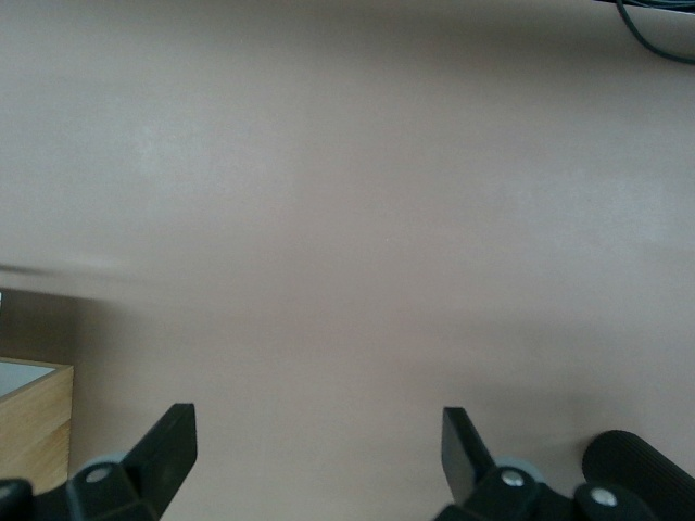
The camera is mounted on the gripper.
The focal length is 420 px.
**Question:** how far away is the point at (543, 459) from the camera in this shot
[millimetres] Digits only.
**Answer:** 575

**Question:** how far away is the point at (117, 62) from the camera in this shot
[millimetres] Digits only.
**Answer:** 521

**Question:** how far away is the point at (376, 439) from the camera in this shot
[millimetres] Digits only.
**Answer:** 572

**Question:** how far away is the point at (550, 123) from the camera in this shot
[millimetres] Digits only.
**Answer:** 529

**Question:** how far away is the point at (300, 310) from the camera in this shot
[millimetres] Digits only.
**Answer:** 554

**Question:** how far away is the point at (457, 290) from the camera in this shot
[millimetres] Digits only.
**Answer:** 551

